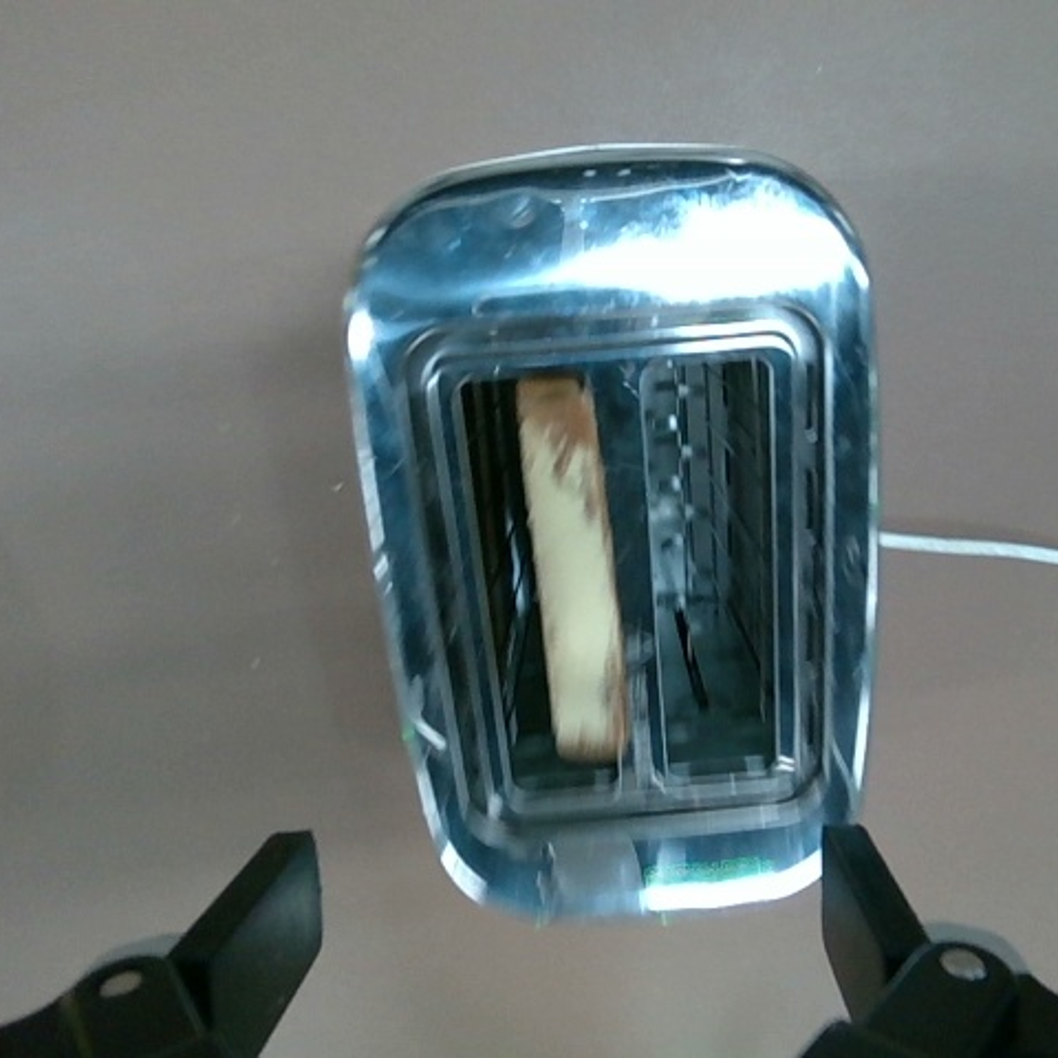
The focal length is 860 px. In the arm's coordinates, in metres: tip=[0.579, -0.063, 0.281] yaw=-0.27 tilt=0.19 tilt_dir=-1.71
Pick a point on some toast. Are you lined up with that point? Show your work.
Toast: pixel (571, 574)
Where the gripper would land: (579, 628)
Offset right in the image ≈ -0.002 m
Offset up in the image ≈ 0.018 m
Image right, in the arm's axes = (cos(yaw), sin(yaw)) = (cos(-0.27), sin(-0.27)) = (0.964, -0.267)
Image up, in the arm's axes = (-sin(yaw), cos(yaw)) = (0.267, 0.964)
Move = offset right * image right + offset up * image up = -0.002 * (0.964, -0.267) + 0.018 * (0.267, 0.964) = (0.003, 0.018) m
New position = tip + move = (0.579, -0.063) + (0.003, 0.018) = (0.582, -0.045) m
Distance to move = sqrt(0.003^2 + 0.018^2) = 0.018 m
Lined up (within 0.02 m)? 0.018 < 0.02, so yes
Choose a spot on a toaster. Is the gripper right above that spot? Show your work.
Toaster: pixel (598, 245)
Where the gripper would land: (579, 628)
Offset right in the image ≈ 0.009 m
Offset up in the image ≈ 0.111 m
Image right, in the arm's axes = (cos(yaw), sin(yaw)) = (cos(-0.27), sin(-0.27)) = (0.964, -0.267)
Image up, in the arm's axes = (-sin(yaw), cos(yaw)) = (0.267, 0.964)
Move = offset right * image right + offset up * image up = 0.009 * (0.964, -0.267) + 0.111 * (0.267, 0.964) = (0.038, 0.105) m
New position = tip + move = (0.579, -0.063) + (0.038, 0.105) = (0.617, 0.042) m
Distance to move = sqrt(0.038^2 + 0.105^2) = 0.112 m
Lined up (within 0.02 m)? 0.112 >= 0.02, so no
